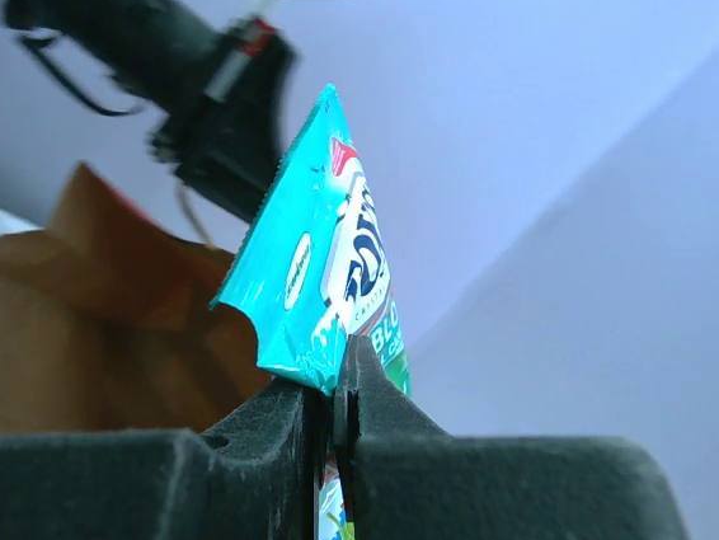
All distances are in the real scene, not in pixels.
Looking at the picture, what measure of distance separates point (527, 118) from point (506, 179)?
104 millimetres

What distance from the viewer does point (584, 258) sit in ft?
2.761

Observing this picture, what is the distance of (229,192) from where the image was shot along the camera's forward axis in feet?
1.001

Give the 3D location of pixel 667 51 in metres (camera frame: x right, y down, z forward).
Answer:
(0.488, -0.346, 0.792)

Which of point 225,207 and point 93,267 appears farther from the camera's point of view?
point 93,267

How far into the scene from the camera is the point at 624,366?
2.381ft

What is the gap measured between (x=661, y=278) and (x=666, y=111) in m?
0.316

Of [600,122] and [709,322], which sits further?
[600,122]

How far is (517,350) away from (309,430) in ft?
2.727

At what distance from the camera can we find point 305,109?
2.141 feet

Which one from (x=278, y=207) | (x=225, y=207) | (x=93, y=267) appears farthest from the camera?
(x=93, y=267)

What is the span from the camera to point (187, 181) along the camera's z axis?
0.296 meters

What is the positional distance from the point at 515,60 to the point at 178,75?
568 mm

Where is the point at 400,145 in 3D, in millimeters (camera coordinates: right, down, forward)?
(60, -181, 732)

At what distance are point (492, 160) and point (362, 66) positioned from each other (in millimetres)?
276

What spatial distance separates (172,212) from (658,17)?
766 mm

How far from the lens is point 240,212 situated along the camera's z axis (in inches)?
12.42

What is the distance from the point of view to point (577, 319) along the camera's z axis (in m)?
0.805

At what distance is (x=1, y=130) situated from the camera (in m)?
0.562

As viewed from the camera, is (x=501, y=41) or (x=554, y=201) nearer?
(x=501, y=41)

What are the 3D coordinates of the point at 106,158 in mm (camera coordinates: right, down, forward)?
(-313, -138, 616)

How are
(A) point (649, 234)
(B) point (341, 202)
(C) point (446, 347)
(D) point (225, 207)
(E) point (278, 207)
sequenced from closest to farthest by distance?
(E) point (278, 207) → (B) point (341, 202) → (D) point (225, 207) → (A) point (649, 234) → (C) point (446, 347)

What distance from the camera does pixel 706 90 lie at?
0.822m
